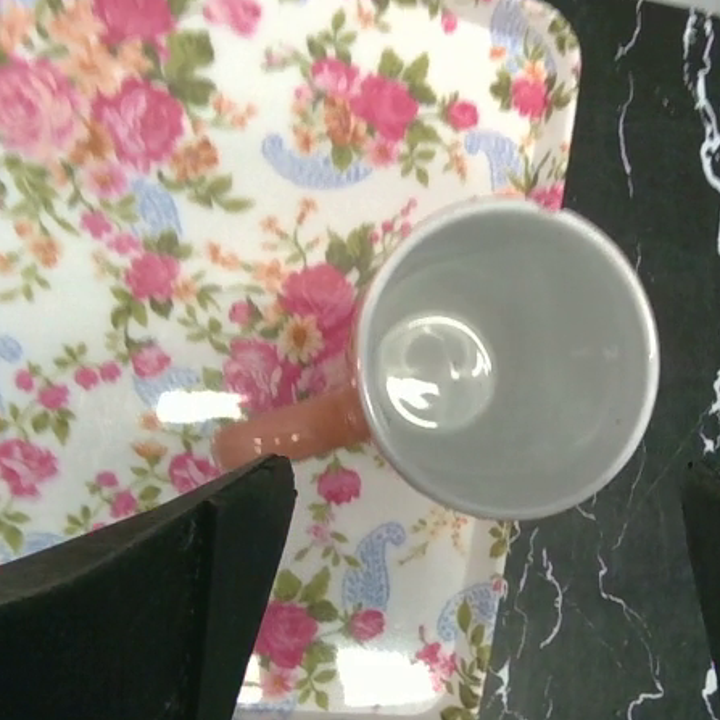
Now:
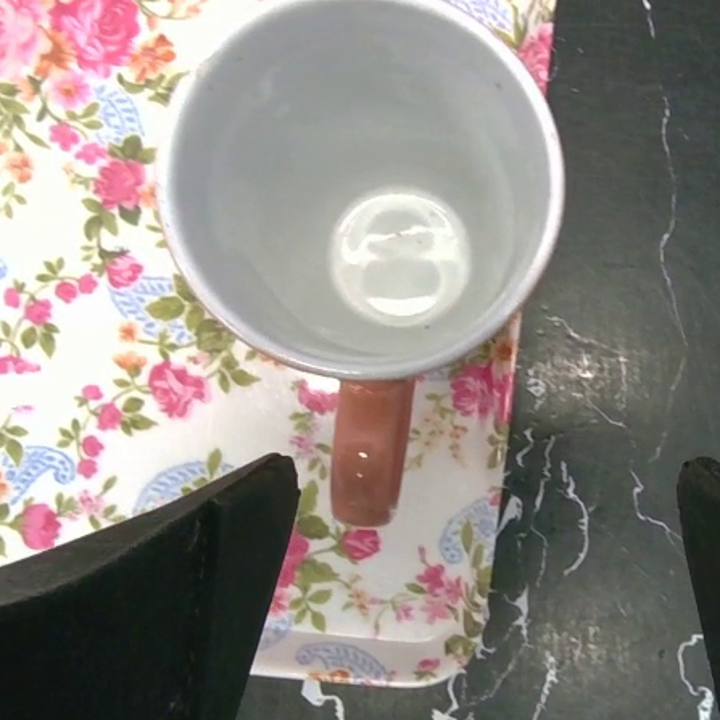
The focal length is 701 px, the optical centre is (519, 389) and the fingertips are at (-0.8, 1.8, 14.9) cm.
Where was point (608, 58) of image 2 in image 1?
[596, 209]
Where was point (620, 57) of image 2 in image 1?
[606, 209]
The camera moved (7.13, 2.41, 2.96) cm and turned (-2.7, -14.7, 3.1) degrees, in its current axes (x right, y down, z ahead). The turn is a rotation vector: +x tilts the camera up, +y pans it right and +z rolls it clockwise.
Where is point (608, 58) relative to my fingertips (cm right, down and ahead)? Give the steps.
In image 1: (596, 209)
Lens distortion: small
Without the rotation = (596, 209) rotated by (2.7, 14.7, -3.1) degrees = (778, 151)
Parallax in x = 778 - 608 = 170 px
Pixels from centre = 778 - 519 = 259 px
Depth = (focal length * move right - pixels from centre * move ahead) / parallax = (701 * 7.13 - 259 * 2.96) / 170 = (4998.13 - 766.64) / 170 = 4231.49 / 170 = 24.9 cm
Right of the camera = (x - centre x) * depth / focal length = (608 - 519) * 24.9 / 701 = 3.2 cm
Down from the camera = (y - centre y) * depth / focal length = (58 - 389) * 24.9 / 701 = -11.8 cm
From the fingertips = (right, down, depth) - fingertips = (3.2, -11.8, 24.9) - (-0.8, 1.8, 14.9) = (4.0, -13.6, 10.0) cm
Between the fingers? no
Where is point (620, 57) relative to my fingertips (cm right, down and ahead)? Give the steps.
In image 1: (606, 209)
Lens distortion: small
Without the rotation = (606, 209) rotated by (2.7, 14.7, -3.1) degrees = (790, 150)
Parallax in x = 790 - 620 = 170 px
Pixels from centre = 790 - 519 = 271 px
Depth = (focal length * move right - pixels from centre * move ahead) / parallax = (701 * 7.13 - 271 * 2.96) / 170 = (4998.13 - 802.16) / 170 = 4195.97 / 170 = 24.7 cm
Right of the camera = (x - centre x) * depth / focal length = (620 - 519) * 24.7 / 701 = 3.6 cm
Down from the camera = (y - centre y) * depth / focal length = (57 - 389) * 24.7 / 701 = -11.7 cm
From the fingertips = (right, down, depth) - fingertips = (3.6, -11.7, 24.7) - (-0.8, 1.8, 14.9) = (4.4, -13.5, 9.8) cm
Between the fingers? no
